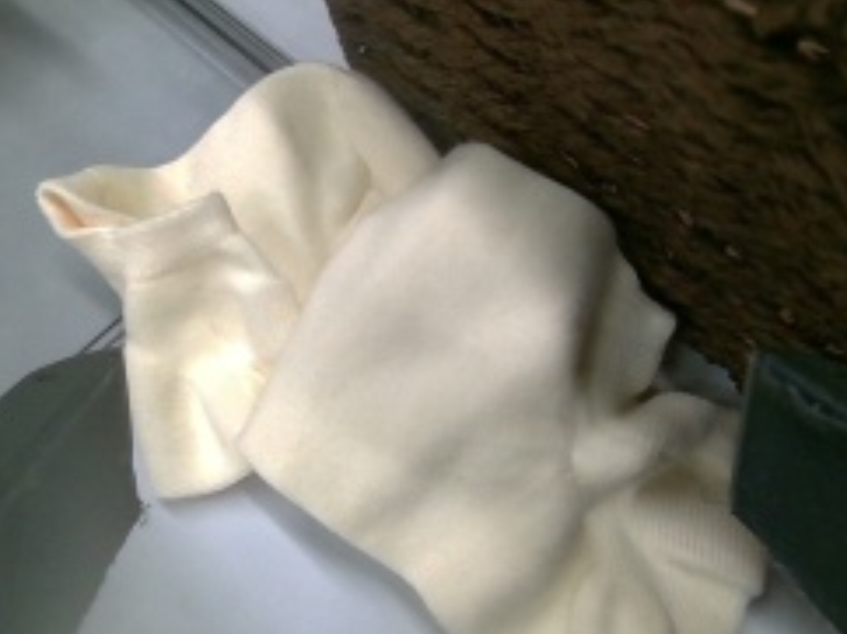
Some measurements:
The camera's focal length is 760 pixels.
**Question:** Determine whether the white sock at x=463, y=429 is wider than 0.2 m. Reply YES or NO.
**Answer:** NO

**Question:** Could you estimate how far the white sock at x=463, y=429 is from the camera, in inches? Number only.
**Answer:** 5.8

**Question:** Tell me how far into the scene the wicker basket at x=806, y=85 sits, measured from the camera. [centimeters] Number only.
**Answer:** 9.0

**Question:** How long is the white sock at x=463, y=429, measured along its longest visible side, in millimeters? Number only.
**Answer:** 108

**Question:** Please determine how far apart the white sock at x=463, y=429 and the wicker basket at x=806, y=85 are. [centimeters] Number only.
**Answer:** 8.2

